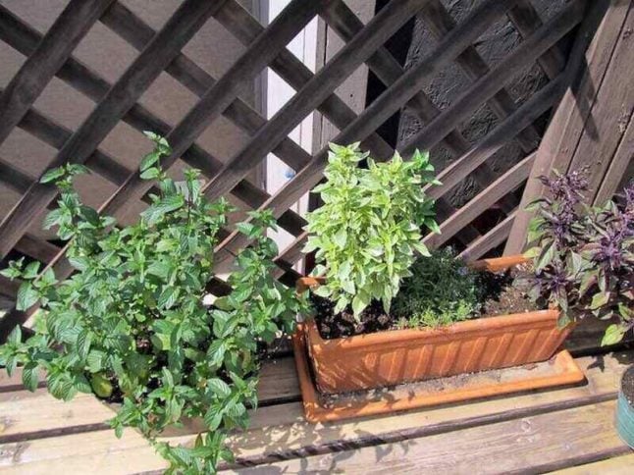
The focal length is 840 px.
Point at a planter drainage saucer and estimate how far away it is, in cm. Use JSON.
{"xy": [430, 388], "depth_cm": 144.8}
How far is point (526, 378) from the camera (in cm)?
147.4
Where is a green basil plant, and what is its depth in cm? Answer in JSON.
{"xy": [368, 226], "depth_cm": 128.7}
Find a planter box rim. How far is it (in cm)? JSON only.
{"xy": [433, 332], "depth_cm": 136.8}
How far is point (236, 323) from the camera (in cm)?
122.6
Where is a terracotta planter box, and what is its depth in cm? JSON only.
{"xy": [433, 346], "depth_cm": 139.0}
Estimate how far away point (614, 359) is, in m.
1.544
